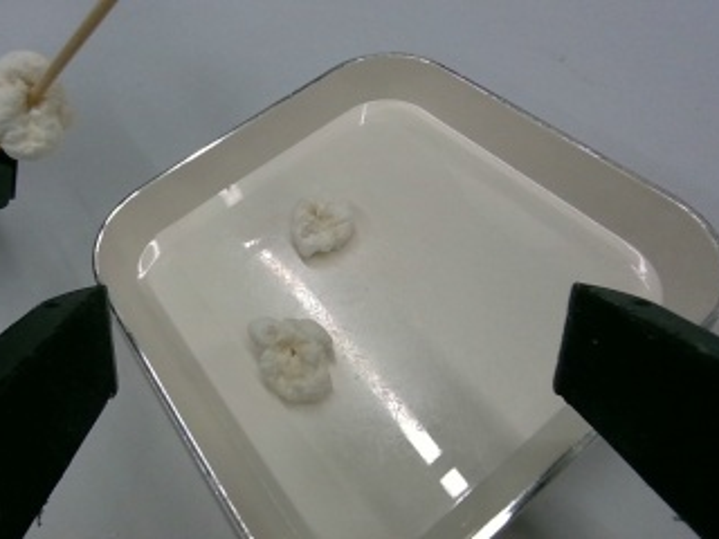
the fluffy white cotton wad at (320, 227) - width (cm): 2
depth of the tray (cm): 17
